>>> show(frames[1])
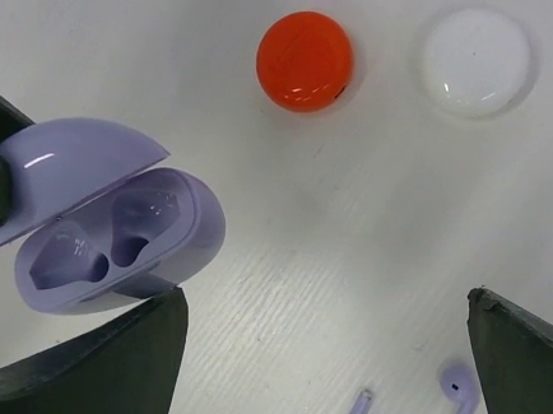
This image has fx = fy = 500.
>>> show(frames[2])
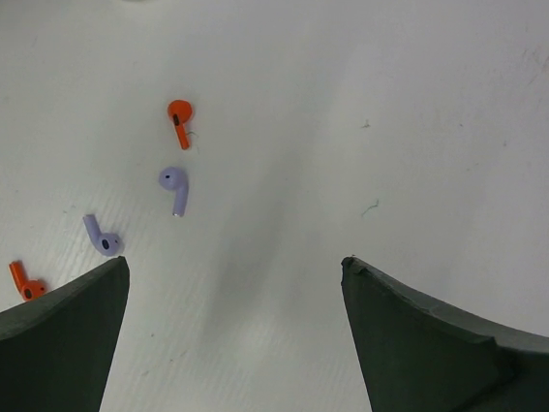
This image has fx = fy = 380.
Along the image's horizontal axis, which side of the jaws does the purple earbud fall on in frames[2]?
left
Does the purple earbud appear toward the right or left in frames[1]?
right
